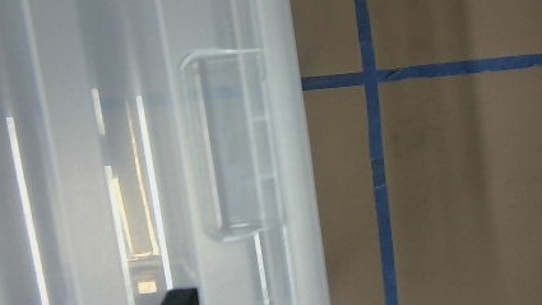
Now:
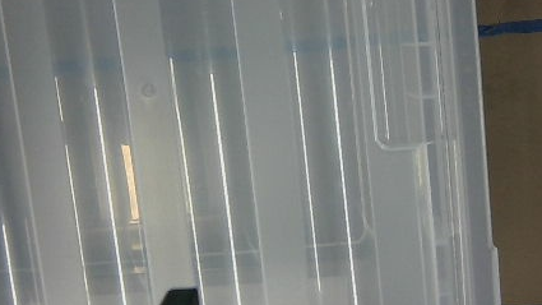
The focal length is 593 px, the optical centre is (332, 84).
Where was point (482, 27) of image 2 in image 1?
[386, 72]
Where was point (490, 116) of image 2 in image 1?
[398, 167]
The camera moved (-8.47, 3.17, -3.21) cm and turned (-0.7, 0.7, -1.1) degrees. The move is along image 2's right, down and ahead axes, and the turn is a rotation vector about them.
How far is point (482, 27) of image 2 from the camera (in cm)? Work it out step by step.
In image 1: (386, 72)
Lens distortion: small
Without the rotation = (386, 72) rotated by (0.7, -0.7, 1.1) degrees = (379, 66)
Shift in x = 379 − 482 = -103 px
Pixels from centre = 379 − 332 = 47 px
Depth = (focal length × move right − pixels from centre × move ahead) ÷ shift = (593 × (-8.47) − 47 × (-3.21)) ÷ (-103) = (-5022.71 − (-150.87)) ÷ (-103) = -4871.84 ÷ (-103) = 47.3 cm
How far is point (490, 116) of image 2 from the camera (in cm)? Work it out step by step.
In image 1: (398, 167)
Lens distortion: small
Without the rotation = (398, 167) rotated by (0.7, -0.7, 1.1) degrees = (389, 161)
Shift in x = 389 − 490 = -101 px
Pixels from centre = 389 − 332 = 57 px
Depth = (focal length × move right − pixels from centre × move ahead) ÷ shift = (593 × (-8.47) − 57 × (-3.21)) ÷ (-101) = (-5022.71 − (-182.97)) ÷ (-101) = -4839.74 ÷ (-101) = 47.9 cm
